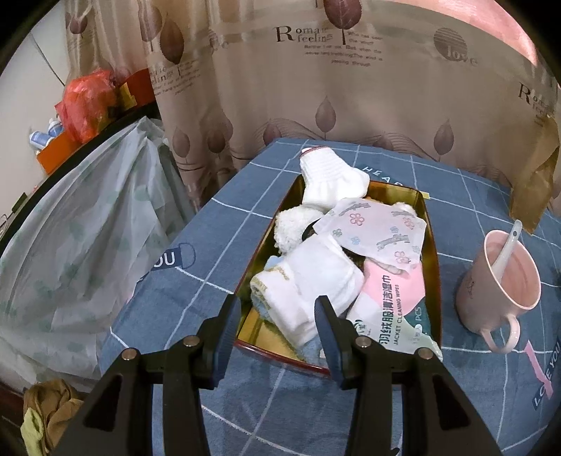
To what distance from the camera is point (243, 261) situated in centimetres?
26.5

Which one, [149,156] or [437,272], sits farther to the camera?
[149,156]

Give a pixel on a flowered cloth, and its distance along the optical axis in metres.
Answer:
(379, 232), 0.175 metres

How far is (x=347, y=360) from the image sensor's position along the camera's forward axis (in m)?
0.07

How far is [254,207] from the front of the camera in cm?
32.8

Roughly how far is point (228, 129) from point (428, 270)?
0.52m

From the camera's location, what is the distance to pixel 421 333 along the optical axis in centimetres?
11.4

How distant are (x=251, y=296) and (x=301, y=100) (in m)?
0.44

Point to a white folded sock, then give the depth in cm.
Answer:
(309,281), 15.9 cm

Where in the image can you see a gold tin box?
(430,225)

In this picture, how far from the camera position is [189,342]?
0.07 m

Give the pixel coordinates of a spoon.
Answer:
[506,252]

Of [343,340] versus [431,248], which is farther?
[431,248]

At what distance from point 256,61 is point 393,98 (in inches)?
12.28

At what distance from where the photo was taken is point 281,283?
6.38 inches

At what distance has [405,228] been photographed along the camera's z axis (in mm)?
173

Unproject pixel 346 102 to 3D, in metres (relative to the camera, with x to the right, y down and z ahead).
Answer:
(0.151, -0.303, 0.377)

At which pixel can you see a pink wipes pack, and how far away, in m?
(393, 298), 0.138 m

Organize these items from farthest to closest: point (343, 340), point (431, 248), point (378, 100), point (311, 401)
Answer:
point (378, 100) > point (431, 248) > point (311, 401) > point (343, 340)

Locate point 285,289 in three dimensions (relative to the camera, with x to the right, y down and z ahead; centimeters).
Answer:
(0.7, 3.6, 15.8)

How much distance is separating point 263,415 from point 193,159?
0.60 meters

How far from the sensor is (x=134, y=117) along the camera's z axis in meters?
0.49
